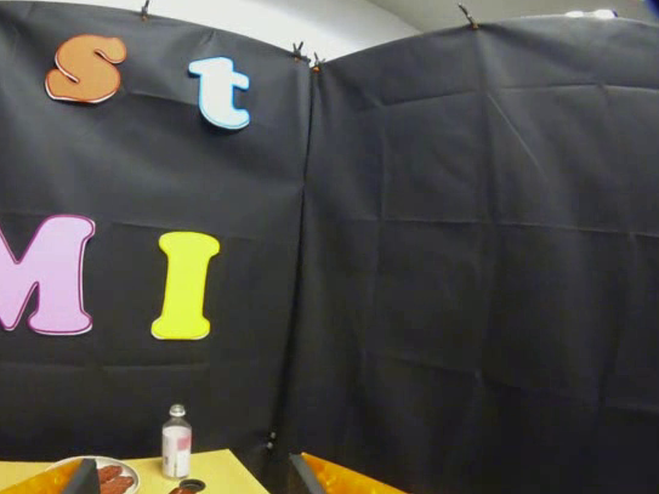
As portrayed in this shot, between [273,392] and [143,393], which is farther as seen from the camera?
[273,392]

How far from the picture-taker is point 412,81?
109.7 centimetres

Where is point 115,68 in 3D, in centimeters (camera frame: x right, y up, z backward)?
(-54.4, 60.4, -88.6)

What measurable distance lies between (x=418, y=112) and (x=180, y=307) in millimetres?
913

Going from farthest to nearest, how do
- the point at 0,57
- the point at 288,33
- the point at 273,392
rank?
the point at 288,33, the point at 273,392, the point at 0,57

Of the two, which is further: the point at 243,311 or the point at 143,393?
the point at 243,311

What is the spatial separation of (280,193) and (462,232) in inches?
22.37

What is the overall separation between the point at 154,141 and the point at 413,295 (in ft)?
2.661

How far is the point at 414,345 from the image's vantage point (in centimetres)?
93.5

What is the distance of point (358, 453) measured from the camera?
93.0 cm

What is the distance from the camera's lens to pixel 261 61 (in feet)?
4.116

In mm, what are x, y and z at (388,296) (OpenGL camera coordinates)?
(160, -141, -1015)

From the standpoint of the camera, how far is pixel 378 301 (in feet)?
3.380

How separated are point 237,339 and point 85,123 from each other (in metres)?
0.791

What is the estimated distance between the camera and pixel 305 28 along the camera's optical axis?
1.528 metres

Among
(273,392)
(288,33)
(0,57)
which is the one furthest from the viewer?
(288,33)

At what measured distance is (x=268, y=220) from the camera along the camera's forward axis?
45.33 inches

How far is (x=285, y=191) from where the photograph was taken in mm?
1216

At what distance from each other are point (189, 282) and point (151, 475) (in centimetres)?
55.5

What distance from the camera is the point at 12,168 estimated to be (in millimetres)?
674

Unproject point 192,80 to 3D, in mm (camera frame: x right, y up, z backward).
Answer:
(-370, 589, -1048)

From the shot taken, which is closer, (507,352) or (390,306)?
(507,352)

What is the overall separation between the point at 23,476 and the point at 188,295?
2.151 ft
